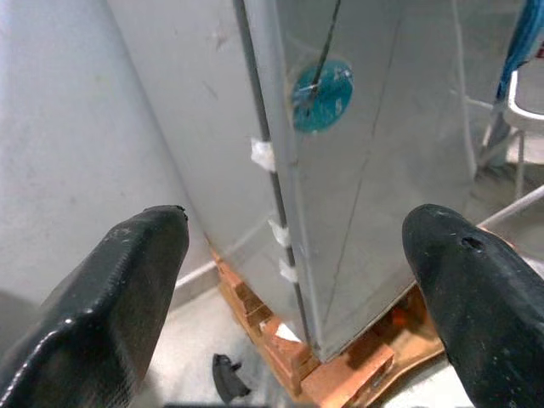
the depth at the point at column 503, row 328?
The scene depth at the point at column 503, row 328 is 61 mm.
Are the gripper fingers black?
Yes, they are black.
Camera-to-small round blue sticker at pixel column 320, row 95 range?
The small round blue sticker at pixel column 320, row 95 appears at a camera distance of 312 mm.
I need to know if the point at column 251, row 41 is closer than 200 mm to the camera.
nope
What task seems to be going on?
The gripper seems to be approaching the edge of a grey cabinet, perhaps to open it.
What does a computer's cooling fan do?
It moves air to carry heat away from the computer's parts.
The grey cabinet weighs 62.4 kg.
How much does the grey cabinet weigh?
62.4 kg
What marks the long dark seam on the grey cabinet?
Small white patches, like tape
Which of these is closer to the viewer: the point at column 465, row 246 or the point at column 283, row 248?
Comparing the point at column 465, row 246 with the point at column 283, row 248, the nearer to the camera is the point at column 465, row 246.
